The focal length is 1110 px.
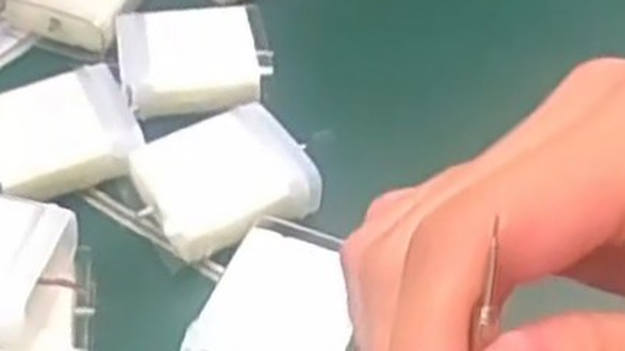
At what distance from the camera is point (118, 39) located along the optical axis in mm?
374

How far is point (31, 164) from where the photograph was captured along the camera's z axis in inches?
13.31

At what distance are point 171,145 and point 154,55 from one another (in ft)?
0.141

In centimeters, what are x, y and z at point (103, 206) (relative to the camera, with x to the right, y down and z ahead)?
(-6.6, 1.0, 34.5)

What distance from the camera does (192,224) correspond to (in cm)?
32.5

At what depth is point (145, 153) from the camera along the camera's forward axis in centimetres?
34.0

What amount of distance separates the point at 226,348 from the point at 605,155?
0.130 metres

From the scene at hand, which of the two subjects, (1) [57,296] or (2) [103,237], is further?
(2) [103,237]

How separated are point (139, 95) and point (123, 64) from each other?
15 mm

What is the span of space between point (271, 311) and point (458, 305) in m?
0.122

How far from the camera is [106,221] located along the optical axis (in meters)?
0.342

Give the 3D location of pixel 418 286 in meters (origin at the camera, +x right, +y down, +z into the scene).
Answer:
(0.017, 0.018, 0.183)

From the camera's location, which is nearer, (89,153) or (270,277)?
(270,277)

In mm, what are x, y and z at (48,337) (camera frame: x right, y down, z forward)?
(-69, 42, 283)

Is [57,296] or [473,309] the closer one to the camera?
[473,309]

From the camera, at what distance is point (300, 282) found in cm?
31.0

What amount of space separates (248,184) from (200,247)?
2.4 cm

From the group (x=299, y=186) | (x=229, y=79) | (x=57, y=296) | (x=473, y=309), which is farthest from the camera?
(x=229, y=79)

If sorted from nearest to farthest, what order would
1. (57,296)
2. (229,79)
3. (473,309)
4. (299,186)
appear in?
(473,309) < (57,296) < (299,186) < (229,79)

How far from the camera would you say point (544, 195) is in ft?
0.604

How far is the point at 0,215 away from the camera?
0.977ft

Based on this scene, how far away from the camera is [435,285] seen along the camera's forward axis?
182mm
